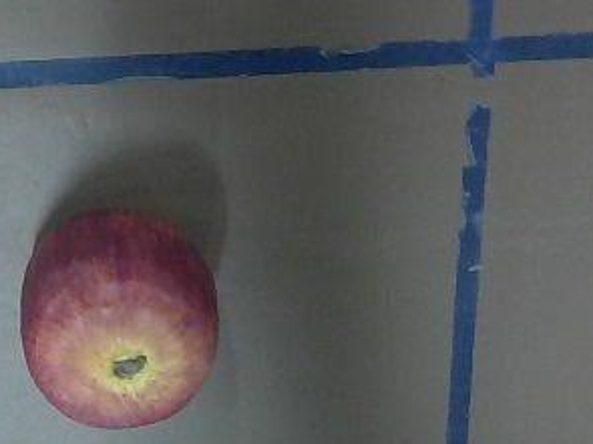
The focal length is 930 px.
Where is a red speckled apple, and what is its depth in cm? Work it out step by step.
Position in the image: (119, 320)
Endpoints: (119, 211), (119, 426)
Apparent size = 426 - 211 = 215 px
True size ≈ 7.9 cm
Distance from the camera = focal length * true size / apparent size = 930 * 7.9 / 215 = 34.2 cm
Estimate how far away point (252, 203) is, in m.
0.377
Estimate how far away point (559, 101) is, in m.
0.373
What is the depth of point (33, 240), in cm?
37.4
